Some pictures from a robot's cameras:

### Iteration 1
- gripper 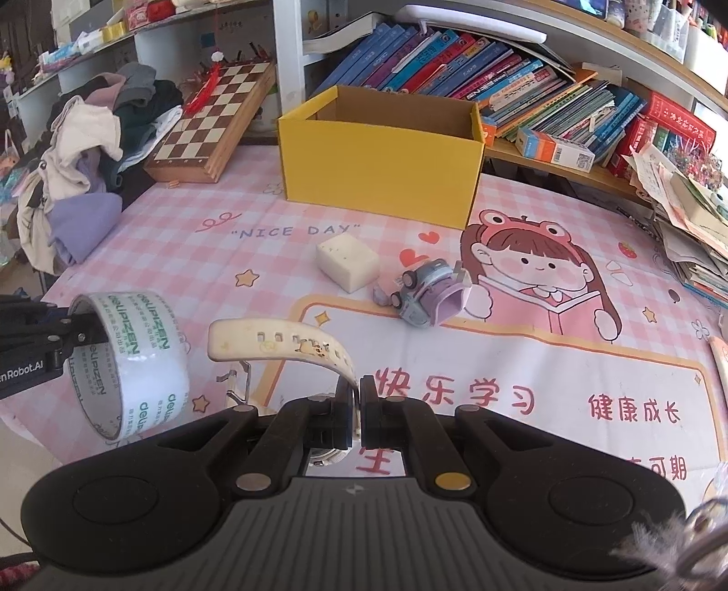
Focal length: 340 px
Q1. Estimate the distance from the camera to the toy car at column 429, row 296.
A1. 0.261 metres.

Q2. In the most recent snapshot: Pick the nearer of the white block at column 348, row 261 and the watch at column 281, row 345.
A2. The watch.

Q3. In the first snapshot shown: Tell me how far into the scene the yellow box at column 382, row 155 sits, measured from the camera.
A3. 0.353 metres.


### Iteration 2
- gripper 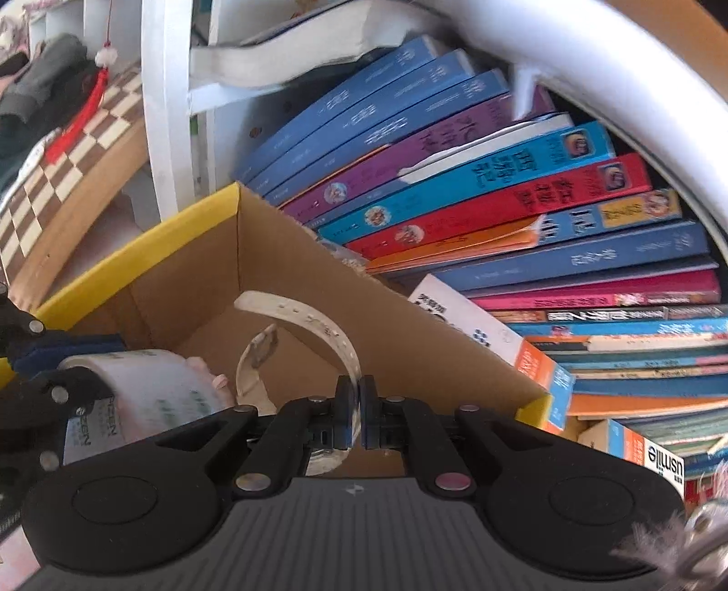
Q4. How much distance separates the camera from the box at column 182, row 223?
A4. 0.185 metres.

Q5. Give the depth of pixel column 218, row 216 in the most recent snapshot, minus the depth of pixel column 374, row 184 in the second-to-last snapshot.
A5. -0.177 metres.

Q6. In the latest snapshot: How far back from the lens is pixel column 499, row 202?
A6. 0.190 metres.

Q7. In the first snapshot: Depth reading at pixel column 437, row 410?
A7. 0.246 metres.

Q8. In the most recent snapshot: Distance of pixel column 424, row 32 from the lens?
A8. 0.162 metres.

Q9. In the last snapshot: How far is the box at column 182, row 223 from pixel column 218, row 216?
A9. 0.029 metres.

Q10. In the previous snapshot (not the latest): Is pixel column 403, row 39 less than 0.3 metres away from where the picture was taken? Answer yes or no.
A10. No.

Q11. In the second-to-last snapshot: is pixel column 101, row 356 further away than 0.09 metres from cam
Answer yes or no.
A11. Yes.

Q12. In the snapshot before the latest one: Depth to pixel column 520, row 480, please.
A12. 0.053 metres.

